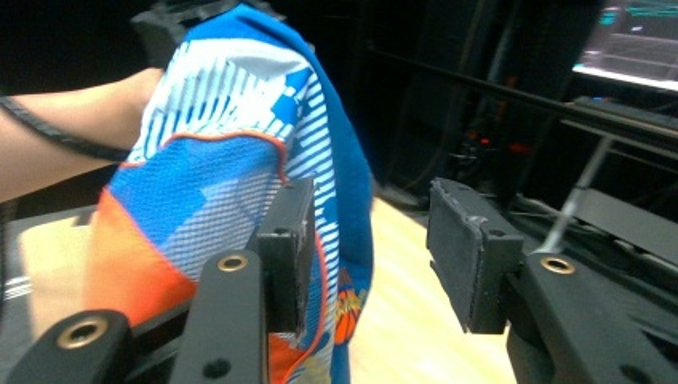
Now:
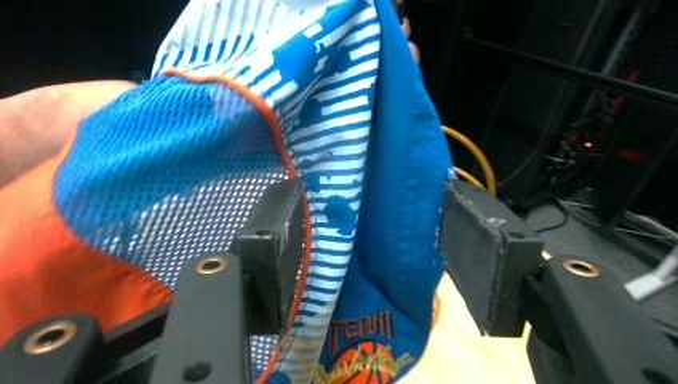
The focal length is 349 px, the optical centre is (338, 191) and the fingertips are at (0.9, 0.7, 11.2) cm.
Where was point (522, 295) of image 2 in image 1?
[263, 260]
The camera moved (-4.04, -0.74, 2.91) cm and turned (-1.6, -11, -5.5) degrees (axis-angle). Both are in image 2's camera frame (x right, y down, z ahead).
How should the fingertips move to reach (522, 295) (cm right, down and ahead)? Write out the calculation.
In image 1: (263, 260)
Lens distortion: small
With the camera's turn undone = (263, 260) rotated by (1.6, 11, 5.5) degrees = (326, 244)
Parallax in x = 326 - 522 = -196 px
Pixels from centre = 326 - 338 = -12 px
Depth = (focal length × move right - pixels from centre × move ahead) / parallax = (349 × (-4.04) - (-12) × 2.91) / (-196) = (-1409.96 - (-34.92)) / (-196) = -1375.04 / (-196) = 7.0 cm
Right of the camera = (x - centre x) × depth / focal length = (522 - 338) × 7.0 / 349 = 3.7 cm
Down from the camera = (y - centre y) × depth / focal length = (295 - 191) × 7.0 / 349 = 2.1 cm
Offset = (right, down, depth) - fingertips = (3.7, 2.1, 7.0) - (0.9, 0.7, 11.2) = (2.8, 1.4, -4.2) cm
Is that point where the fingertips would close? maybe
